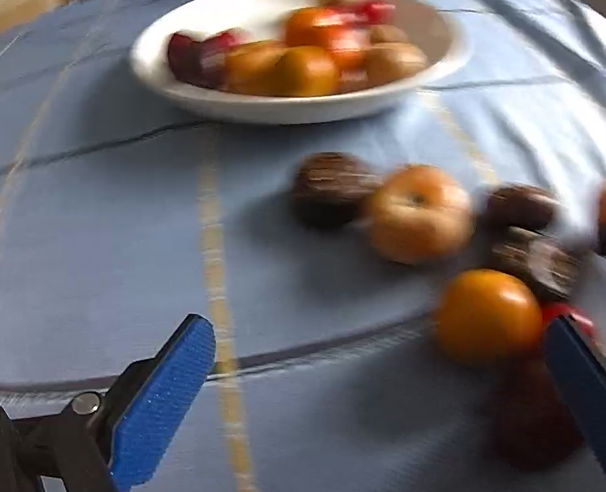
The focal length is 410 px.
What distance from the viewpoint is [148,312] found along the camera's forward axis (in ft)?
0.570

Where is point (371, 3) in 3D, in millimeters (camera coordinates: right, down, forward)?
(55, -219, 316)

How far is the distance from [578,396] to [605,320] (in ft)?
0.345

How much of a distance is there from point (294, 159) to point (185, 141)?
0.074 meters

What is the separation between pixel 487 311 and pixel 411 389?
4.3cm

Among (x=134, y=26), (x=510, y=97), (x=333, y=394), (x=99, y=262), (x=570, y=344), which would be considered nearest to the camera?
(x=570, y=344)

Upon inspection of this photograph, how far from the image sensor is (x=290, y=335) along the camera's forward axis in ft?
0.541

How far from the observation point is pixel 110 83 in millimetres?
305

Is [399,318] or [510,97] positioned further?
[510,97]

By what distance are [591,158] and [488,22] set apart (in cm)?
24.2

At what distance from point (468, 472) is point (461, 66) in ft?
1.001

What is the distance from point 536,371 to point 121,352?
163 millimetres

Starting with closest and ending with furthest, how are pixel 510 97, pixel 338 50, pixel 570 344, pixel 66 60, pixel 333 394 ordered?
pixel 570 344 < pixel 333 394 < pixel 338 50 < pixel 510 97 < pixel 66 60

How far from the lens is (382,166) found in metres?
0.222

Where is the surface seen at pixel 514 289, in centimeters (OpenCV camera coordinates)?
(7.7, 1.7, 13.4)

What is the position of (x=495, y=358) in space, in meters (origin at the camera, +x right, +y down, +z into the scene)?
(0.068, 0.043, 0.132)

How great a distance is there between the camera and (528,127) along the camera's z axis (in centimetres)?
24.3

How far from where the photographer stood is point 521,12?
0.366m

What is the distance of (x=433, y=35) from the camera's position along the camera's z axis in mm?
290

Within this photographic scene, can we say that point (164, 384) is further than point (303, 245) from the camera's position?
No

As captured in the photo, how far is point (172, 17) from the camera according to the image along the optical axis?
0.997 ft

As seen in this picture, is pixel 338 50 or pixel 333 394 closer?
pixel 333 394

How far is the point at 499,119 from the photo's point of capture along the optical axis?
25.0 centimetres
